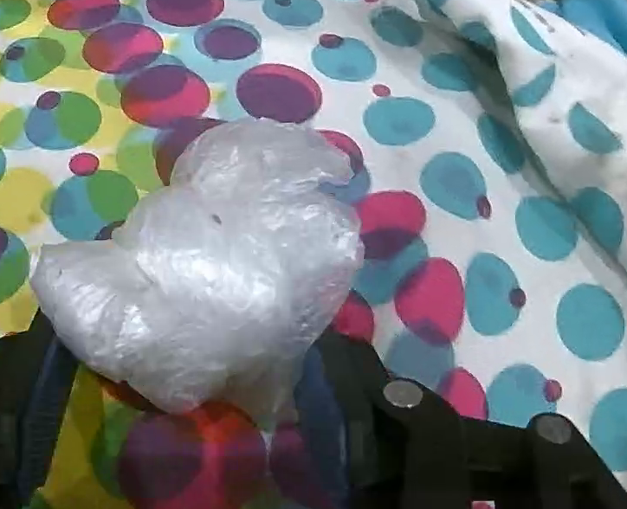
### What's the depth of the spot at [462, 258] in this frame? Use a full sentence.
Seen from the camera, the spot at [462, 258] lies at a depth of 6.1 inches.

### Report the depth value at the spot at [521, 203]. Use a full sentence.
Along the camera's viewing axis, the spot at [521, 203] is 6.7 inches out.

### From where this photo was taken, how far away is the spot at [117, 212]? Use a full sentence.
In this image, the depth of the spot at [117, 212] is roughly 5.4 inches.

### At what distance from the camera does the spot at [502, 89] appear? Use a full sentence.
Looking through the camera, the spot at [502, 89] is about 7.8 inches away.

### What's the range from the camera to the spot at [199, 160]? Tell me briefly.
The scene depth at the spot at [199, 160] is 4.5 inches.

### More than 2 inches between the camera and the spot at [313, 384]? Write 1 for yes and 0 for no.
1

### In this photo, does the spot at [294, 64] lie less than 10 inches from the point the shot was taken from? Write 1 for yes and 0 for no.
1

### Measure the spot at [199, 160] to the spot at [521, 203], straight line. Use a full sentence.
The spot at [199, 160] and the spot at [521, 203] sit about 4.3 inches from each other.

